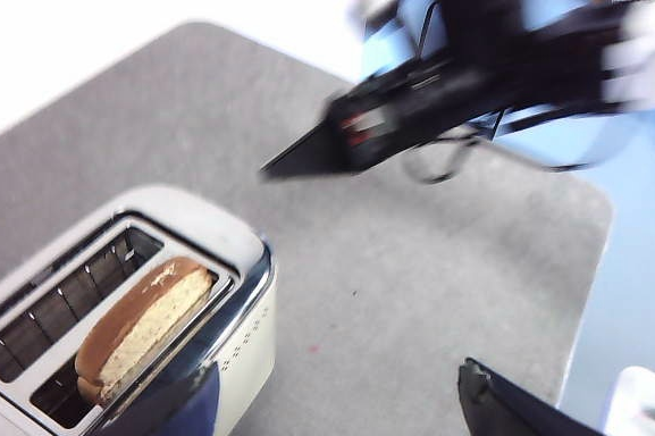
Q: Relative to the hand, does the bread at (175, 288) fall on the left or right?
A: I'm going with left.
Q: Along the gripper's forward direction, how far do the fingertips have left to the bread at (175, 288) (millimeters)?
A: It's 190 mm.
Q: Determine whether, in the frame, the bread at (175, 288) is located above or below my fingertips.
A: In the frame, the bread at (175, 288) is above the fingertips.
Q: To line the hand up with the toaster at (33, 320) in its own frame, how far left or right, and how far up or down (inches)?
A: You'd move 8.7 in to the left and 3.6 in down.
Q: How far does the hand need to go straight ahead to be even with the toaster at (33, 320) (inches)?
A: Estimated 8.7 in.
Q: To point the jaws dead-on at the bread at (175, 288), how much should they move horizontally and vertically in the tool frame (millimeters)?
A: The alignment correction needed for the bread at (175, 288) in gripper coordinates is 106 mm to the left and 53 mm down.
